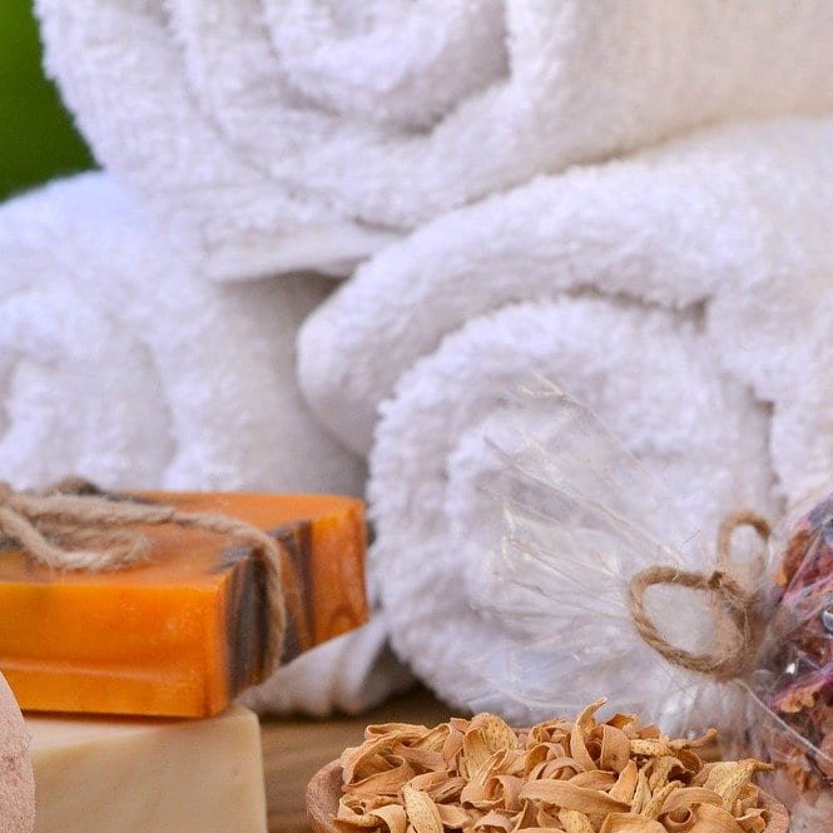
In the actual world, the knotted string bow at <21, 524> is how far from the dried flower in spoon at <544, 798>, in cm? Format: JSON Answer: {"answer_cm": 13.2}
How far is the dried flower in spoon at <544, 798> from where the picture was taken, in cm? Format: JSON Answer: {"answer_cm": 43.9}
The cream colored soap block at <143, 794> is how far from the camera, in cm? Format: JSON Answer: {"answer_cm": 50.4}
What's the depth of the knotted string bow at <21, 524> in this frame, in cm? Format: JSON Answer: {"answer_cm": 52.1}
